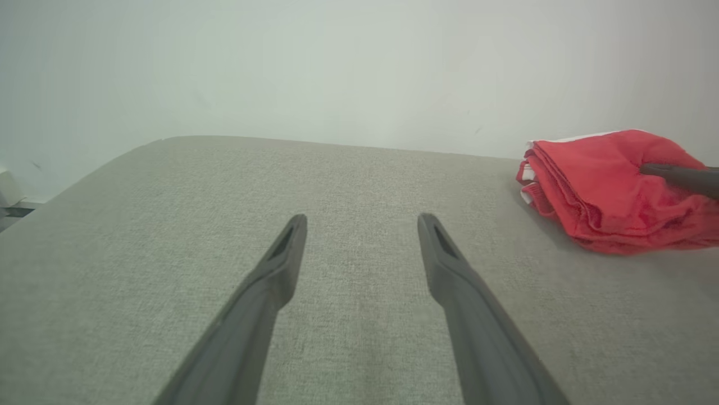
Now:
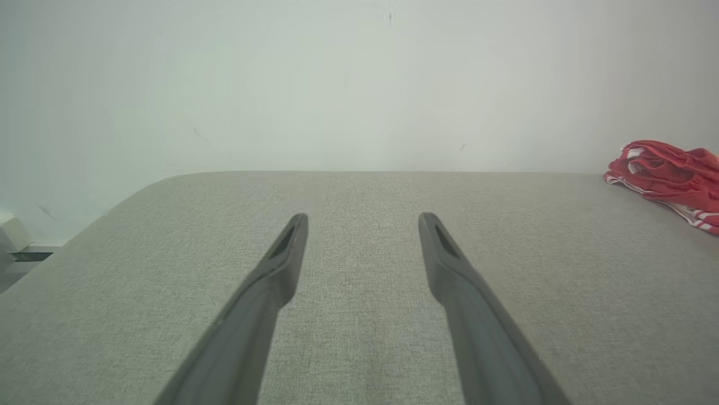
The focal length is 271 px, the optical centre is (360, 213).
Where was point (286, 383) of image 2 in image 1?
[275, 369]
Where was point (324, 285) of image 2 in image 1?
[324, 263]
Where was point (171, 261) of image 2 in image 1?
[158, 226]
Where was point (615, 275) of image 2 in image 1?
[638, 277]
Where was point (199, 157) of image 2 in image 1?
[198, 120]
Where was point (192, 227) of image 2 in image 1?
[184, 191]
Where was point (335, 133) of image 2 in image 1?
[344, 104]
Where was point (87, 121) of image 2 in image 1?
[82, 73]
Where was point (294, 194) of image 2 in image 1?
[296, 164]
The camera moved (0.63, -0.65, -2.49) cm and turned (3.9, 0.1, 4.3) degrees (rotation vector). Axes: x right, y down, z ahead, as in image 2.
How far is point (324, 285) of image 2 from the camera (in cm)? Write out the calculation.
Match in image 1: (324, 263)
Lens distortion: small
Without the rotation = (324, 263) rotated by (-3.9, -0.1, -4.3) degrees = (328, 285)
Shift in x = 328 - 324 = 4 px, too small to triangulate
Depth ≈ 23.7 cm
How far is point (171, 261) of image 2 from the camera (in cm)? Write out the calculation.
Match in image 1: (158, 226)
Lens distortion: small
Without the rotation = (158, 226) rotated by (-3.9, -0.1, -4.3) degrees = (158, 260)
Shift in x = 158 - 171 = -13 px
Pixels from centre = 158 - 360 = -202 px
Depth = (focal length × move right - pixels from centre × move ahead) / shift = (271 × 0.63 - (-202) × (-2.49)) / (-13) = (170.73 - 502.98) / (-13) = -332.25 / (-13) = 25.6 cm
